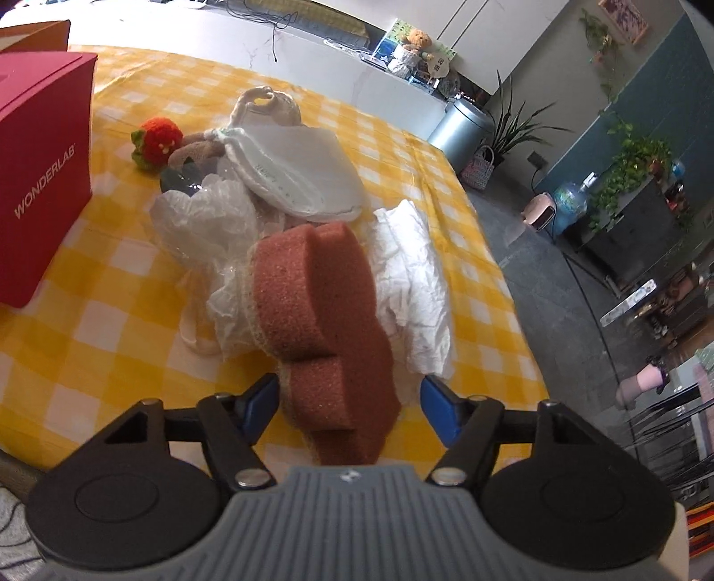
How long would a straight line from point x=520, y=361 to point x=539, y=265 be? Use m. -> roughly 1.556 metres
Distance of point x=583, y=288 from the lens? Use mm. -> It's roughly 1854 millimetres from the lens.
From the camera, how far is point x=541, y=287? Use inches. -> Its depth is about 57.3 inches.
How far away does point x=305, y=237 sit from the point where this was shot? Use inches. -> Roughly 5.2 inches from the viewpoint.
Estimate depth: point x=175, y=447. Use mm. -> 129 millimetres, roughly.
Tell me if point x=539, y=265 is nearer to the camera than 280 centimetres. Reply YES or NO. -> YES
